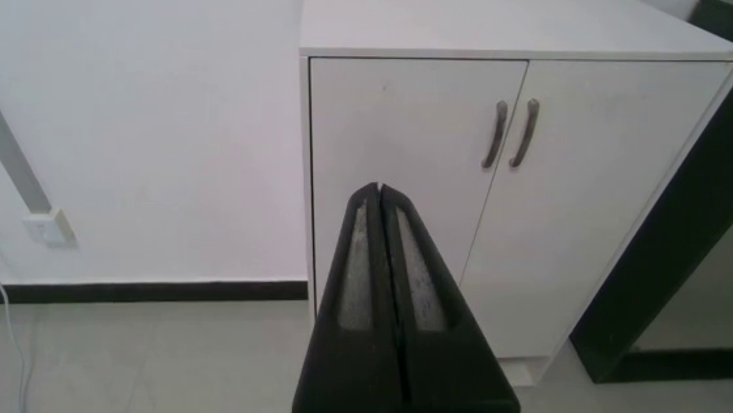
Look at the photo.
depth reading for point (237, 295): 114 cm
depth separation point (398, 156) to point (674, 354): 51 cm
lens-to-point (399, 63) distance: 48 cm
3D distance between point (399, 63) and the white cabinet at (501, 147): 19 cm
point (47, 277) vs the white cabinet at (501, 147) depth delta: 48 cm
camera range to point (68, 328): 105 cm
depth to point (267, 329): 110 cm
